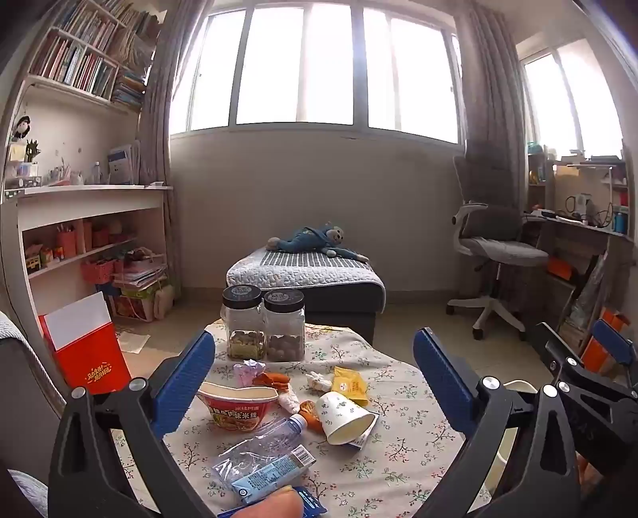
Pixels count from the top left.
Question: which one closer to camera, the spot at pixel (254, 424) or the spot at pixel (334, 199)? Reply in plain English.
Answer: the spot at pixel (254, 424)

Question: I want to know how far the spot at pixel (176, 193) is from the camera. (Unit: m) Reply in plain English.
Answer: Roughly 1.34 m.

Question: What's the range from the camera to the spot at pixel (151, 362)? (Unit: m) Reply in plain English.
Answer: Roughly 0.83 m from the viewpoint.

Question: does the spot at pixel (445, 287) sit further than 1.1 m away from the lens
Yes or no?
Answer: Yes.

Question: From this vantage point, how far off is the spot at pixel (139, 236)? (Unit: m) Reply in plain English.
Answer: Approximately 1.26 m.

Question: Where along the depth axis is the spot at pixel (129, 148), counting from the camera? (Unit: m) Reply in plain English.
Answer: 1.02 m from the camera.

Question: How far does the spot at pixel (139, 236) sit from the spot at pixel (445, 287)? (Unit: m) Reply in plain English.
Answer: About 2.06 m.

